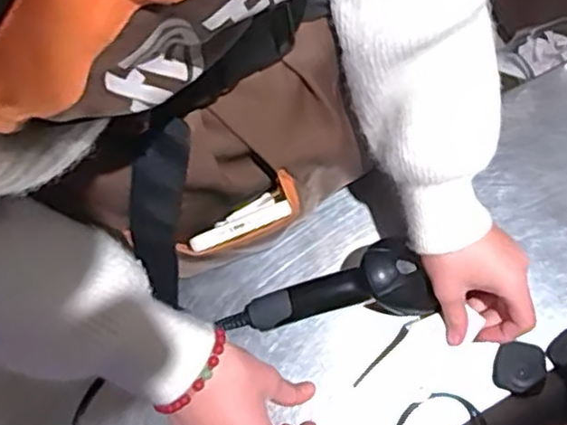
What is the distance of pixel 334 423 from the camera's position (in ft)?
1.83

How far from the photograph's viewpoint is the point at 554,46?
4.112 ft

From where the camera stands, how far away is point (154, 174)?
1.384ft

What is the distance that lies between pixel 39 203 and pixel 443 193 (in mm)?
263

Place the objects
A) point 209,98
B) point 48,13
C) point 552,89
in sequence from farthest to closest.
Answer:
point 552,89 > point 209,98 > point 48,13

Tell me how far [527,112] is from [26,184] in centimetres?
46.5

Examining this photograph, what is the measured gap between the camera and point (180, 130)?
400 millimetres

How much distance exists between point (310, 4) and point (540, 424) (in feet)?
1.23

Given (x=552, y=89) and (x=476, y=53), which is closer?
(x=476, y=53)

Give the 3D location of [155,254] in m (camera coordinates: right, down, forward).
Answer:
(-0.082, 0.029, 0.470)

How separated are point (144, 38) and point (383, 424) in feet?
1.27

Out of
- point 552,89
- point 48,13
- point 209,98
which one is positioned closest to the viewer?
point 48,13

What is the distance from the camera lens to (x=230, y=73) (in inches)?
16.26

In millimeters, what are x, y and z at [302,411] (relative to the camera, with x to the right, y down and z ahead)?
(17, 166, 561)

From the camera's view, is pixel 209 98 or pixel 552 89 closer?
pixel 209 98

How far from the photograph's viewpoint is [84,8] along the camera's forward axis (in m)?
0.25

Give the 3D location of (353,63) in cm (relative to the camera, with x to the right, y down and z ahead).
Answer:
(4.7, -9.7, 44.9)

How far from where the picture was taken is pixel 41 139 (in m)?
0.31

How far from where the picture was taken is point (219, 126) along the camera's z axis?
0.43 m

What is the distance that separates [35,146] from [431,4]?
0.800 feet

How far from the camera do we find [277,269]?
0.61 metres

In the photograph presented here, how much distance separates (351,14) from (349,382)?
0.30 m
